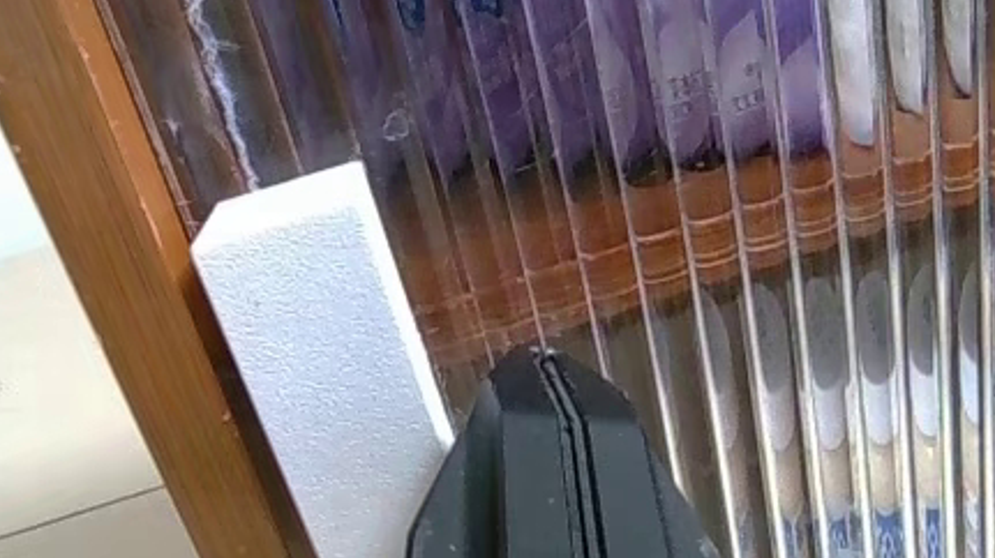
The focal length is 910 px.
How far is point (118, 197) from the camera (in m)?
0.092
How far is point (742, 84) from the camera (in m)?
0.115
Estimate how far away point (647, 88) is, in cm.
11.5
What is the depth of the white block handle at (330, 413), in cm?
9.8
